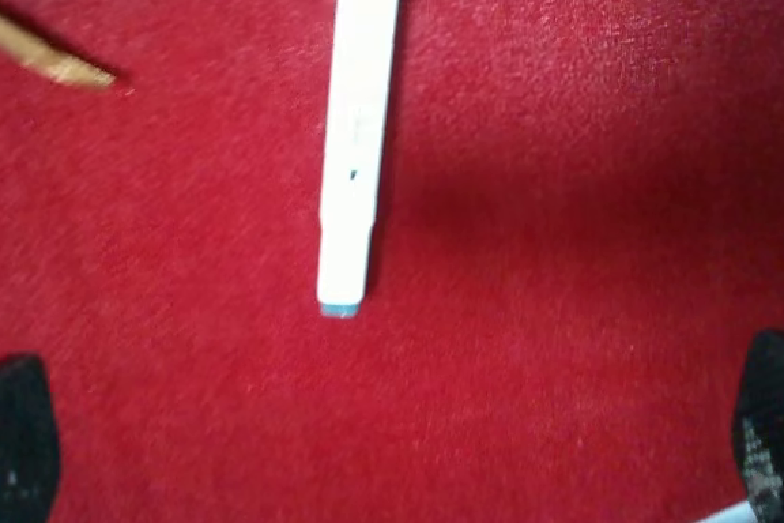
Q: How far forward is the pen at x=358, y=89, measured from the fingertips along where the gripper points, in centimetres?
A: 12.2 cm
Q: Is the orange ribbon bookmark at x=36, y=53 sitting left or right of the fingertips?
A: left
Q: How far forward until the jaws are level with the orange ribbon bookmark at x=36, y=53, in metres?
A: 0.116 m
